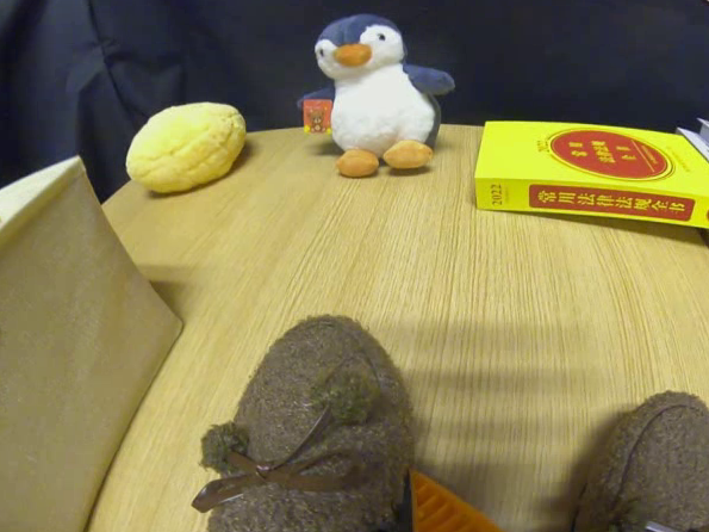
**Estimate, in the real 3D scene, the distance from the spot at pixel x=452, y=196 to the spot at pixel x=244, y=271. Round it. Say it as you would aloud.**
Twenty-two centimetres

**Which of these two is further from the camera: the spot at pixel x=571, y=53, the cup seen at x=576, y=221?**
No cup in view

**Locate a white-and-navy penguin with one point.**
x=378, y=96

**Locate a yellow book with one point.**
x=601, y=174

